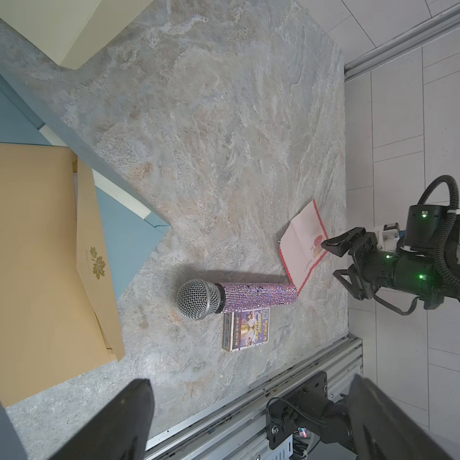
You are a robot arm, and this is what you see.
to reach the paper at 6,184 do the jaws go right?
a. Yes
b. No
b
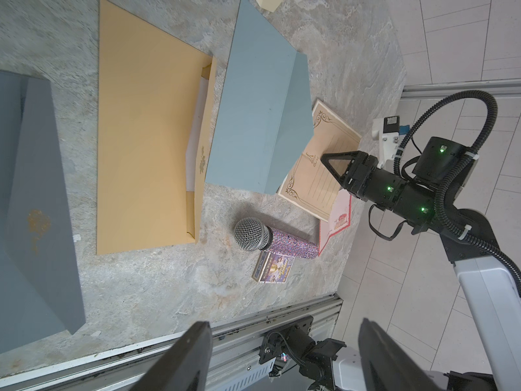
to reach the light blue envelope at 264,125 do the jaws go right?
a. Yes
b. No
b
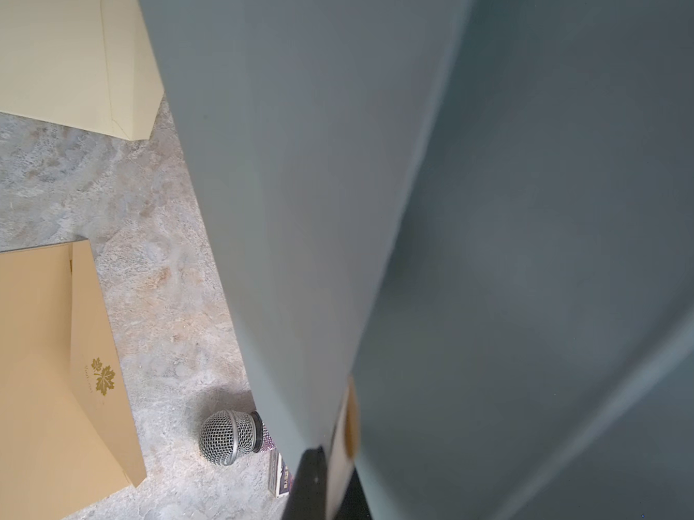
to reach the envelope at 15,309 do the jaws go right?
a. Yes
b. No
b
